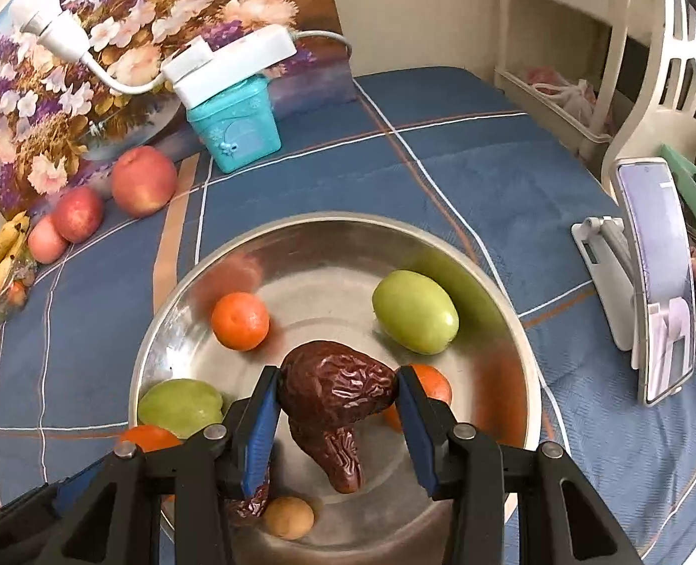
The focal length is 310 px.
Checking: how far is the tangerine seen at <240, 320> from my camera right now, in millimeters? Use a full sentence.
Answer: The tangerine seen at <240, 320> lies at roughly 169 millimetres from the camera.
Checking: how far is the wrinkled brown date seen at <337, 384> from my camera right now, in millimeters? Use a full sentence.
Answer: The wrinkled brown date seen at <337, 384> lies at roughly 103 millimetres from the camera.
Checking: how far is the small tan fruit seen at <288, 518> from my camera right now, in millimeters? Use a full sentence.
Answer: The small tan fruit seen at <288, 518> lies at roughly 116 millimetres from the camera.
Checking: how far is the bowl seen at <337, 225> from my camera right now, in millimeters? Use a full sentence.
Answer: The bowl seen at <337, 225> lies at roughly 192 millimetres from the camera.
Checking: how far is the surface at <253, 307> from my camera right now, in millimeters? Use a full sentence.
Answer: The surface at <253, 307> lies at roughly 173 millimetres from the camera.
